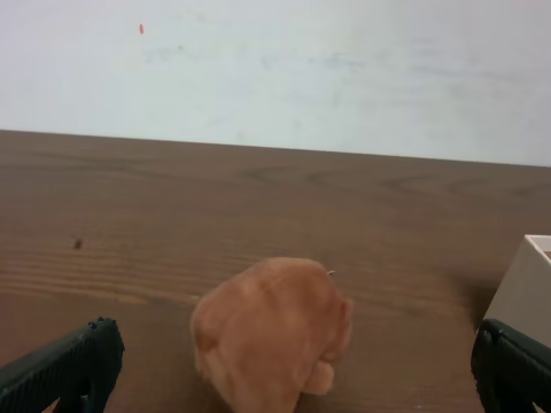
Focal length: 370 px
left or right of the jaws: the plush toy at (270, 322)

left

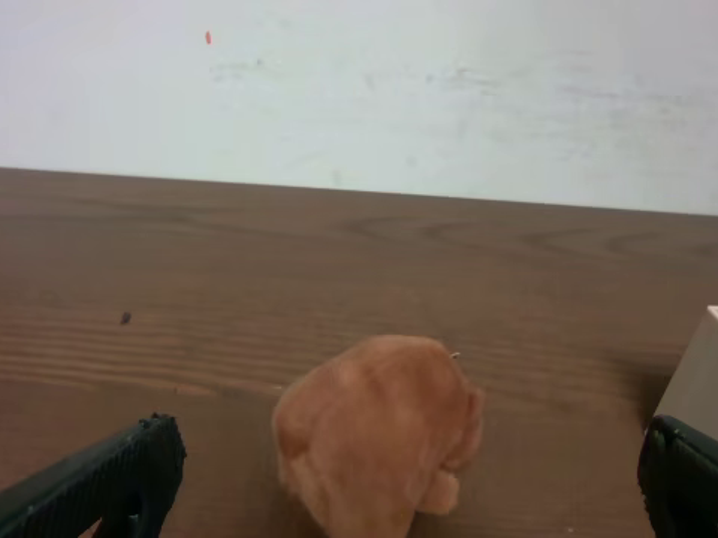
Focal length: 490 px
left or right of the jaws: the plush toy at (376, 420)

left

